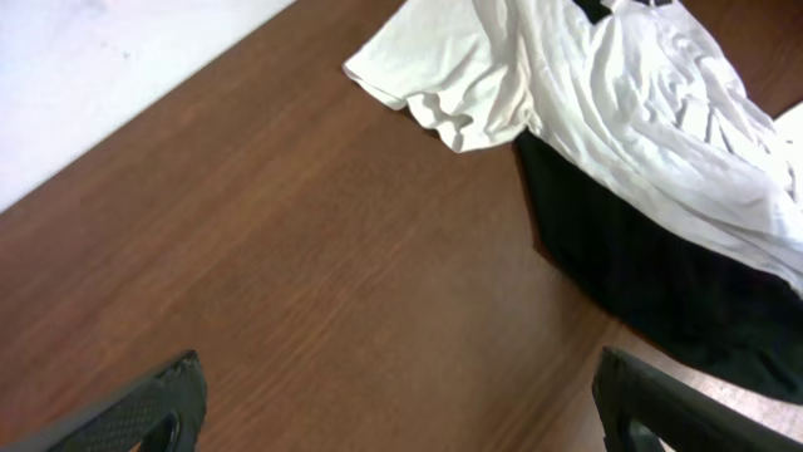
1. how much distance between gripper fingers and the T-shirt near (620, 87)
0.380 m
2. does the black garment near (715, 309) fall within 0.44 m of gripper tips
Reply YES or NO.
YES
